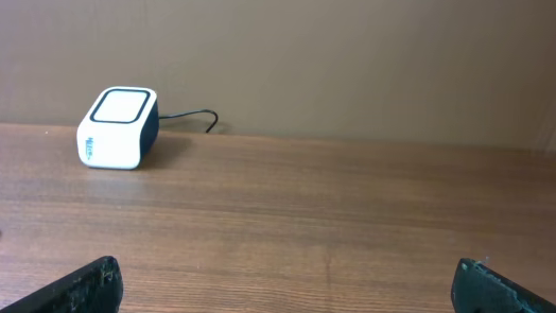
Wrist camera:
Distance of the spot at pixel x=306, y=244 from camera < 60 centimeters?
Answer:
yep
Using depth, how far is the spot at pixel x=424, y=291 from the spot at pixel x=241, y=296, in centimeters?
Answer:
17.4 centimeters
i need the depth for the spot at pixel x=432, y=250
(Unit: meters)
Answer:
0.377 meters
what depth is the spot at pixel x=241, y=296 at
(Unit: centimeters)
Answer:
31.4 centimeters
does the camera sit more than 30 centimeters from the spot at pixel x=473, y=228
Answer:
yep
